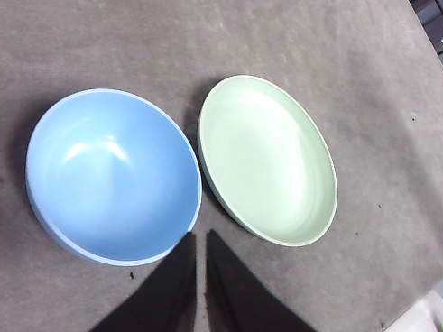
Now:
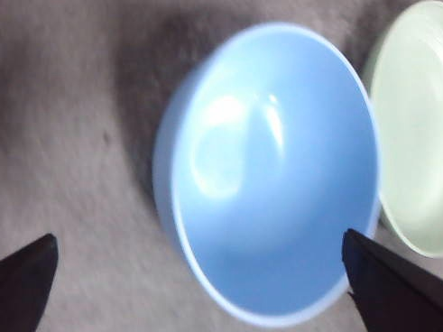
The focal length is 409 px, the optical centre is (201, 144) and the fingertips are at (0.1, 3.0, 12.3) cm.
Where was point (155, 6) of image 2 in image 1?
[30, 100]
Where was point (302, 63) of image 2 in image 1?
[131, 115]
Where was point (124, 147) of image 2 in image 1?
[15, 184]
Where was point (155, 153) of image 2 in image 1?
[26, 181]
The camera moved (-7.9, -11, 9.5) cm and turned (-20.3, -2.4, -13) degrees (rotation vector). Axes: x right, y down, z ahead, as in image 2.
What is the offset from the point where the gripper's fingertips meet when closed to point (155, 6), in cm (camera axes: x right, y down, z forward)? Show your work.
Match in image 1: (30, 100)
Lens distortion: small
Corrected for the turn = (30, 100) rotated by (20.3, 2.4, 13) degrees = (63, -98)
Parallax in y = -98 − 6 = -104 px
Pixels from centre = -98 − 144 = -242 px
Depth = (focal length × move down − pixels from centre × move ahead) / parallax = (409 × (-11) − (-242) × 9.5) / (-104) = (-4499 − (-2299)) / (-104) = -2200 / (-104) = 21.2 cm
Right of the camera = (x − centre x) × depth / focal length = (155 − 201) × 21.2 / 409 = -2.4 cm
Down from the camera = (y − centre y) × depth / focal length = (6 − 144) × 21.2 / 409 = -7.2 cm
Offset = (right, down, depth) − fingertips = (-2.4, -7.2, 21.2) − (0.1, 3.0, 12.3) = (-2.5, -10.2, 8.9) cm
Would closing now pinch that exact spot? no
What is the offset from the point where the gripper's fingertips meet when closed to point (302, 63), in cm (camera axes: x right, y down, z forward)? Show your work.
Match in image 1: (131, 115)
Lens distortion: small
Corrected for the turn = (131, 115) rotated by (20.3, 2.4, 13) degrees = (169, -54)
Parallax in x = 169 − 302 = -133 px
Pixels from centre = 169 − 201 = -32 px
Depth = (focal length × move right − pixels from centre × move ahead) / parallax = (409 × (-7.9) − (-32) × 9.5) / (-133) = (-3231.1 − (-304)) / (-133) = -2927.1 / (-133) = 22.0 cm
Right of the camera = (x − centre x) × depth / focal length = (302 − 201) × 22.0 / 409 = 5.4 cm
Down from the camera = (y − centre y) × depth / focal length = (63 − 144) × 22.0 / 409 = -4.4 cm
Offset = (right, down, depth) − fingertips = (5.4, -4.4, 22.0) − (0.1, 3.0, 12.3) = (5.3, -7.4, 9.7) cm
Would closing now pinch that exact spot? no
